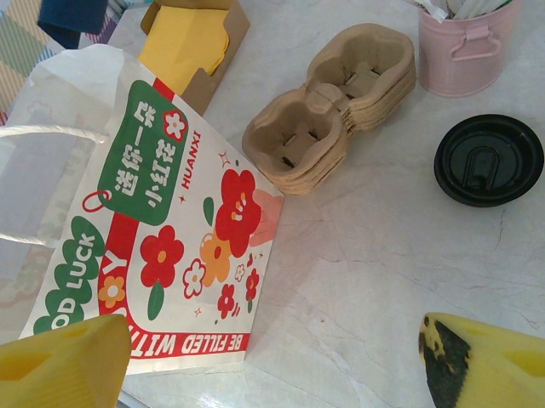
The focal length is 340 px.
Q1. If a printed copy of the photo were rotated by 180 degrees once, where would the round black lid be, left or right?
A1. Left.

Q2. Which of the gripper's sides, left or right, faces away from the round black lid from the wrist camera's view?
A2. Left.

